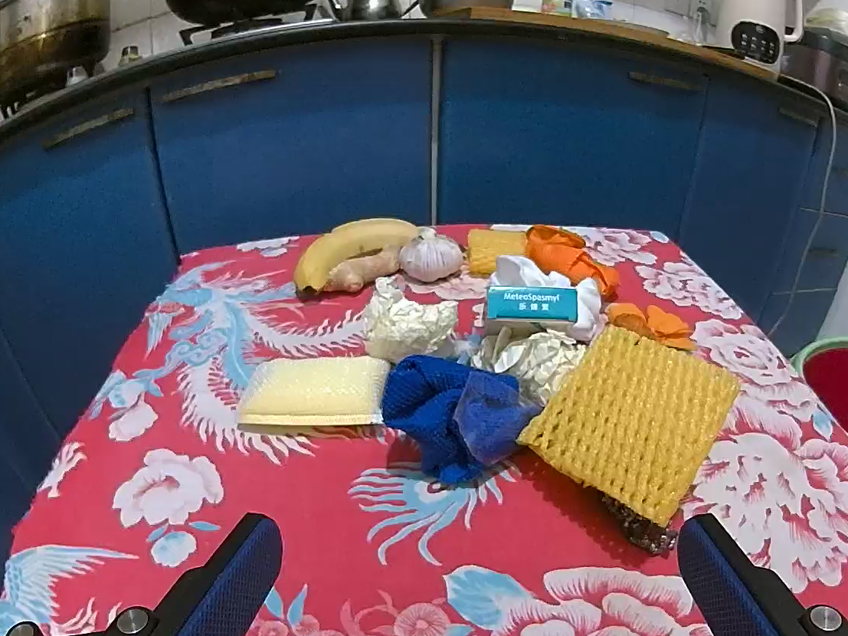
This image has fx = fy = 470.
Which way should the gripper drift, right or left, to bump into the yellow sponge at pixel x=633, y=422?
right
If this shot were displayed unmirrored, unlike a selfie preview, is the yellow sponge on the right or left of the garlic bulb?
right
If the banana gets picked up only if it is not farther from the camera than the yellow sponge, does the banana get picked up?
no
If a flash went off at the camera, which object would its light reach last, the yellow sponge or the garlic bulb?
the garlic bulb
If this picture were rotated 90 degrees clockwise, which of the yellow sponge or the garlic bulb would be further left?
the yellow sponge
